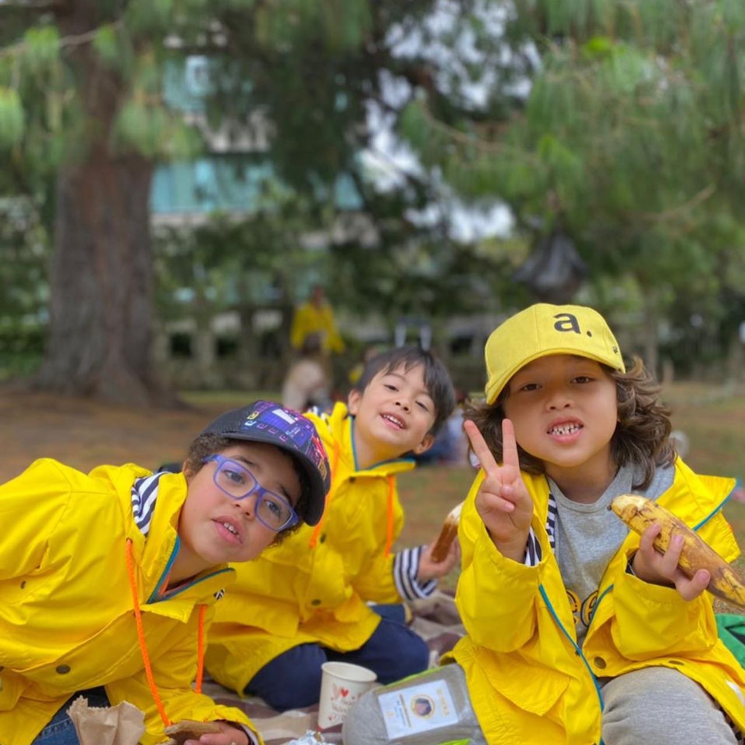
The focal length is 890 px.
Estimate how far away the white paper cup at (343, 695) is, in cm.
208.6
